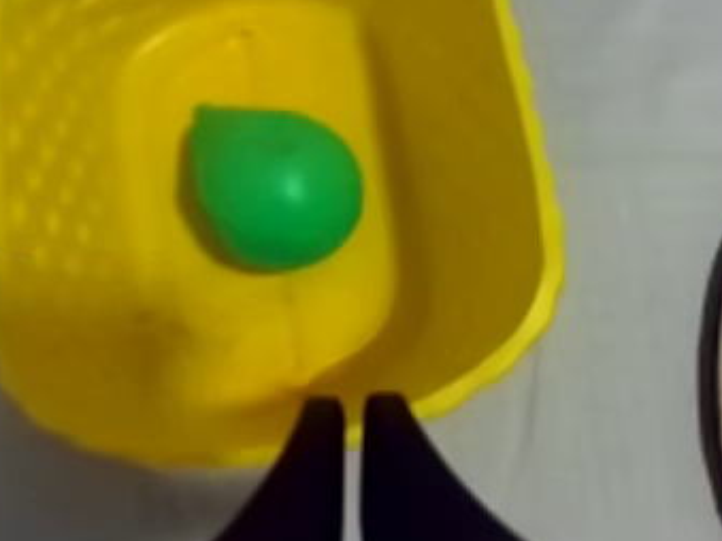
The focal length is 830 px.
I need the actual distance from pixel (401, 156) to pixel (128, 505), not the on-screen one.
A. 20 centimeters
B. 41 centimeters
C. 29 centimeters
A
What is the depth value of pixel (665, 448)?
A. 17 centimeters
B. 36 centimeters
B
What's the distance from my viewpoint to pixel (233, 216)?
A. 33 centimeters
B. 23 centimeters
A
